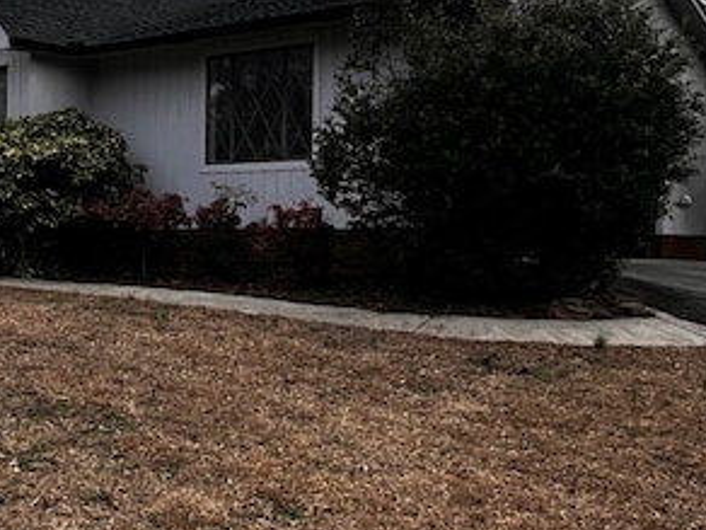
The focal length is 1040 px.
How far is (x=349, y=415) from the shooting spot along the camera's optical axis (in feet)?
18.1

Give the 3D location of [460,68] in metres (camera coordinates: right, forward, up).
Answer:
(0.87, 8.59, 1.61)

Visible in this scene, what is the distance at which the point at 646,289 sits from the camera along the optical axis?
1087 centimetres

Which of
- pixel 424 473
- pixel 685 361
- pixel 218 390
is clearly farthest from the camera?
pixel 685 361

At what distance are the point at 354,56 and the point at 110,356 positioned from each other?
4.97 meters

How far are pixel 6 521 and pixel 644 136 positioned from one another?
637 cm

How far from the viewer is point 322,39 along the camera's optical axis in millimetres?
11271

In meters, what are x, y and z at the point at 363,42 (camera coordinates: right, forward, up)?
(0.10, 10.18, 2.20)

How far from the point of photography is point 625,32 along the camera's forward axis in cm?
877

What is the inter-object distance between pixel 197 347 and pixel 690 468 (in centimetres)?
311

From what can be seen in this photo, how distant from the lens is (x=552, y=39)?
8568mm

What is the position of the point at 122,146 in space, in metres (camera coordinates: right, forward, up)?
(-2.83, 12.46, 1.45)

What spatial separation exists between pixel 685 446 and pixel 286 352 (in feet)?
8.42

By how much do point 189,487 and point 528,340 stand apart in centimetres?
392

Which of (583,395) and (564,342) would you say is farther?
(564,342)

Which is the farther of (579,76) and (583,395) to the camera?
(579,76)

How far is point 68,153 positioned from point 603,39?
599cm

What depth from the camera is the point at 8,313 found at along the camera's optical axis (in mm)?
7653

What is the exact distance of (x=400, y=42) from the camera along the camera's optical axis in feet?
32.0

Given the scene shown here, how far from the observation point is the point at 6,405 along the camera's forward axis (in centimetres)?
514

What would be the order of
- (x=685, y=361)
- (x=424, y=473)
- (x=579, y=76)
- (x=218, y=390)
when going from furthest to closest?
(x=579, y=76) > (x=685, y=361) > (x=218, y=390) > (x=424, y=473)

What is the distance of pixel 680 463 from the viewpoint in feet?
16.7
